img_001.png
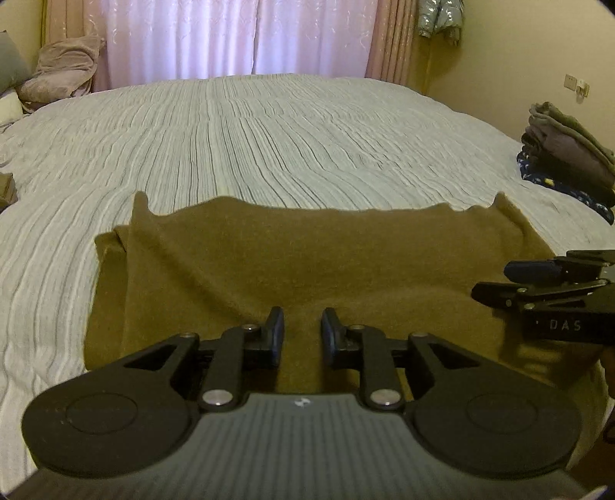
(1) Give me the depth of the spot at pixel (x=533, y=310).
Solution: It's about 12.6 cm away.
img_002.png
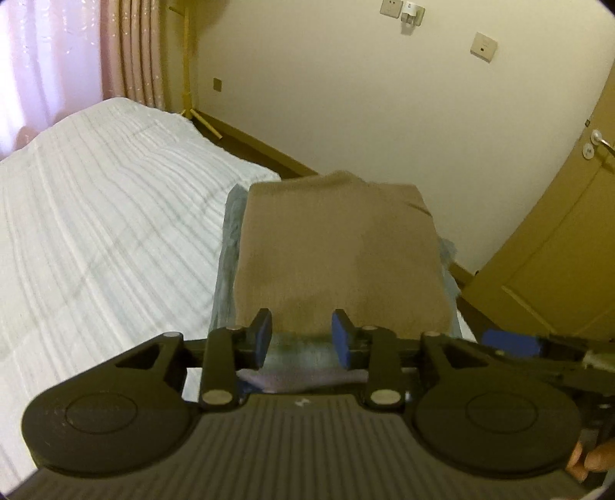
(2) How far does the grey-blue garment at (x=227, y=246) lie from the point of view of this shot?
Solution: Close to 31.9 cm.
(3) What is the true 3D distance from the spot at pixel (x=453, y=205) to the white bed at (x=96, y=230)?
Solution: 133.0 cm
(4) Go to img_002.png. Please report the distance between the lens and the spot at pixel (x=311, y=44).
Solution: Maybe 110.1 cm.
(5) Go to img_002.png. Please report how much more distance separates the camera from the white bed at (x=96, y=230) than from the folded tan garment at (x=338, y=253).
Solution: Around 24.0 cm deeper.
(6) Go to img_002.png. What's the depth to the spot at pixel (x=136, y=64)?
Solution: Approximately 114.5 cm.
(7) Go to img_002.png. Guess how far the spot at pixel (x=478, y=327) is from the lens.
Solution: Roughly 118.0 cm from the viewpoint.
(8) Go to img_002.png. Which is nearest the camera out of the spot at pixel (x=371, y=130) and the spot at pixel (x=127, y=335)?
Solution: The spot at pixel (x=127, y=335) is closest.
